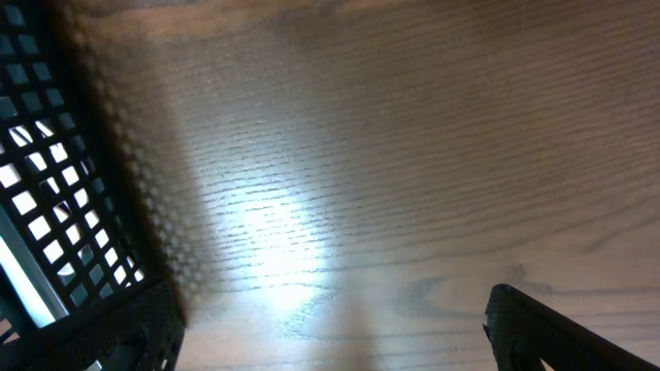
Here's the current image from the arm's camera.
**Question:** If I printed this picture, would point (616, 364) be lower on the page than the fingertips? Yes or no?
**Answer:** Yes.

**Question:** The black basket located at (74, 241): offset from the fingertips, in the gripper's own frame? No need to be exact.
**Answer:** Move the gripper 12 centimetres to the left, 2 centimetres down and 6 centimetres forward.

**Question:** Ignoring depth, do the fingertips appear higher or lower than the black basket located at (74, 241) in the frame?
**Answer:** In the frame, the fingertips appear lower than the black basket located at (74, 241).

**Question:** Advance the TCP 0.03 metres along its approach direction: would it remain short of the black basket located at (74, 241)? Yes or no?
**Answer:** Yes.

